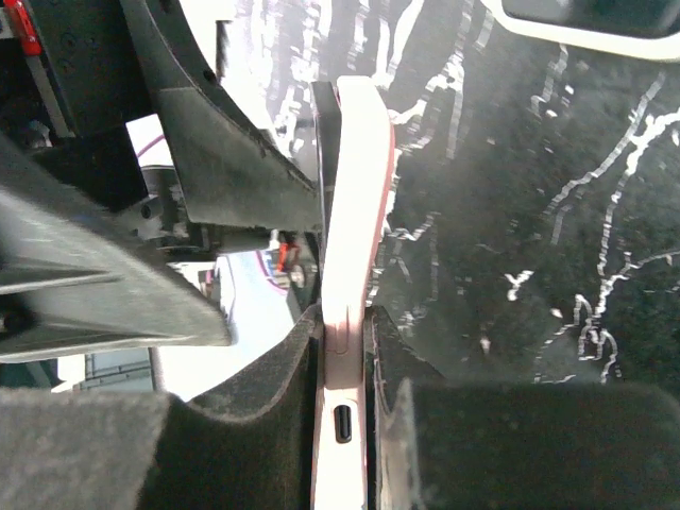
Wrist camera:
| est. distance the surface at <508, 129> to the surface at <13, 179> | 15 centimeters |
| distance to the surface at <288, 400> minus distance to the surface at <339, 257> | -4 centimeters |
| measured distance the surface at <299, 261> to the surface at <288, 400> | 33 centimeters |
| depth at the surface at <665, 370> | 12 centimeters |
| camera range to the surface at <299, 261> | 41 centimeters |
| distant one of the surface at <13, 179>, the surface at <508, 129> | The surface at <508, 129> |
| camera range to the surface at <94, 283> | 13 centimeters |
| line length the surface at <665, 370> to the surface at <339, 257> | 9 centimeters |
